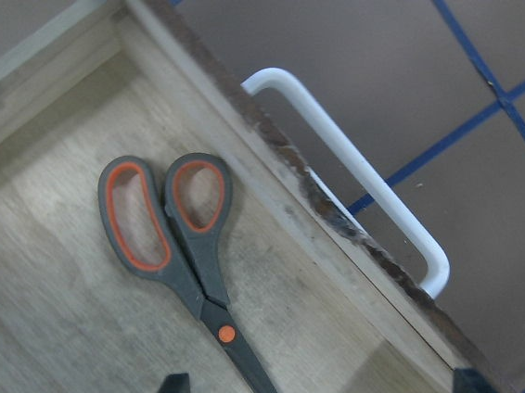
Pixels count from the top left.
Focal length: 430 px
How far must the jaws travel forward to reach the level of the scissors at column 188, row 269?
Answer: 9.5 cm
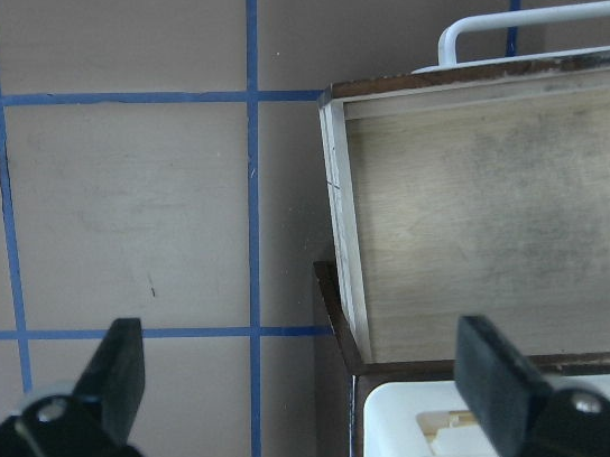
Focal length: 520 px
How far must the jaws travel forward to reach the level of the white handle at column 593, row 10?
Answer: 21.7 cm
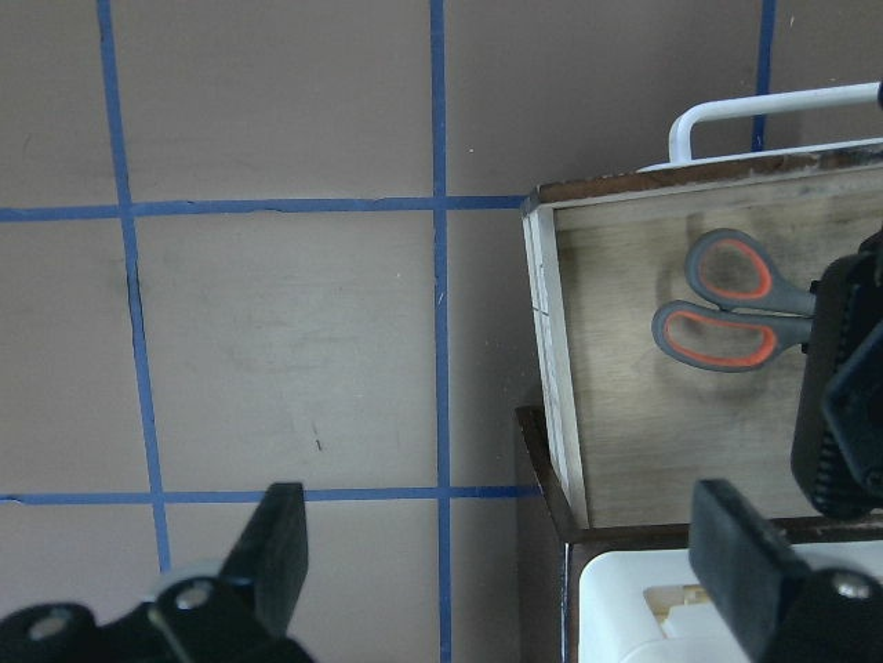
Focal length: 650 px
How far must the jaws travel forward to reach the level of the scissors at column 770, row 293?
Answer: 23.4 cm
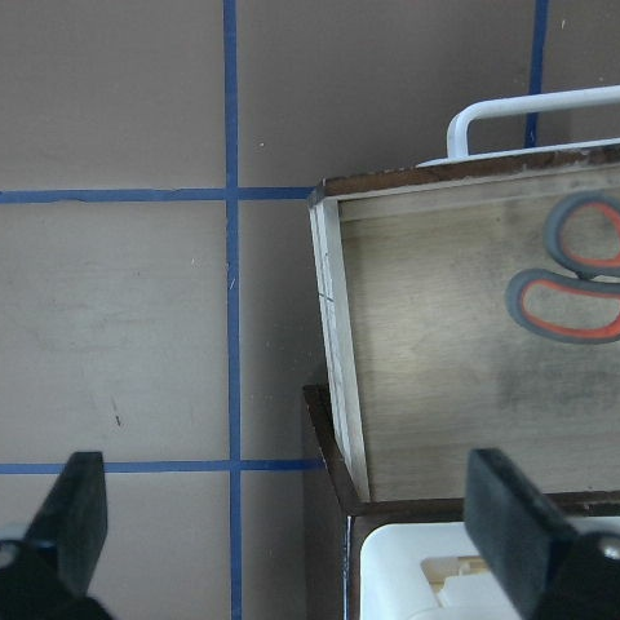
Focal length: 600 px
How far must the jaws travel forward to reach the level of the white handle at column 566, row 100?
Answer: 21.4 cm
